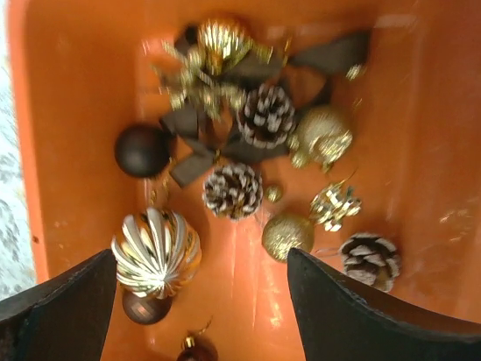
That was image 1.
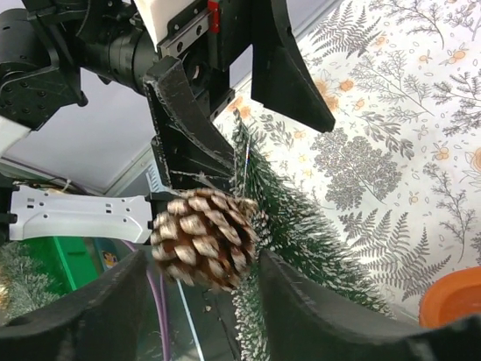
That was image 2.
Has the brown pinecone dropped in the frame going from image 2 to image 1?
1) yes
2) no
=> 2
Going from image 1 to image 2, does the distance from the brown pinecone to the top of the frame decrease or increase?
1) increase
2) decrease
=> 1
